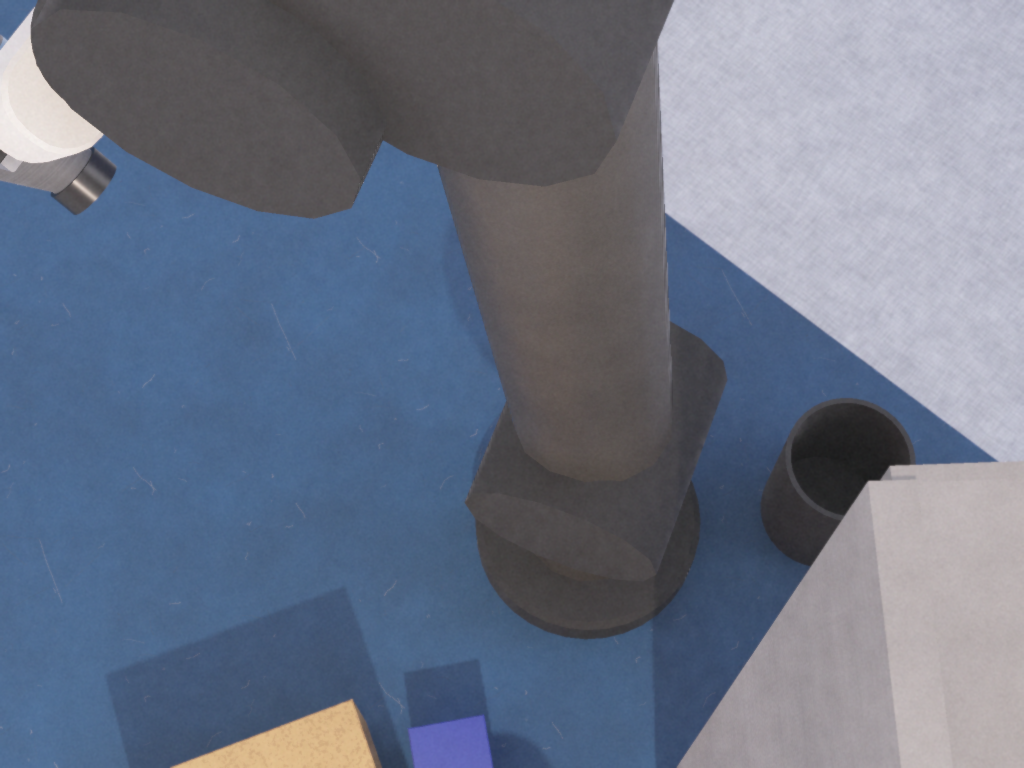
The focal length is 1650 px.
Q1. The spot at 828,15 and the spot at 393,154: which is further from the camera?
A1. The spot at 828,15.

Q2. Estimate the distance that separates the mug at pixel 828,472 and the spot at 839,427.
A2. Around 5.9 cm, point to point.

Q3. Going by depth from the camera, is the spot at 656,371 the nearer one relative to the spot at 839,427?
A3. yes

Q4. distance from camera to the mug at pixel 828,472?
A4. I'd estimate 102.1 cm.

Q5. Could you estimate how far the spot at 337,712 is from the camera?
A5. Estimated at 89.1 cm.

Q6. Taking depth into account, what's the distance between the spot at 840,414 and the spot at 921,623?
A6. 60.6 cm or so.

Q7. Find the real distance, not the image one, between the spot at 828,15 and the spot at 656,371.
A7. ~149.2 cm

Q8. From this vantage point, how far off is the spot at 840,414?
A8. Approximately 94.9 cm.

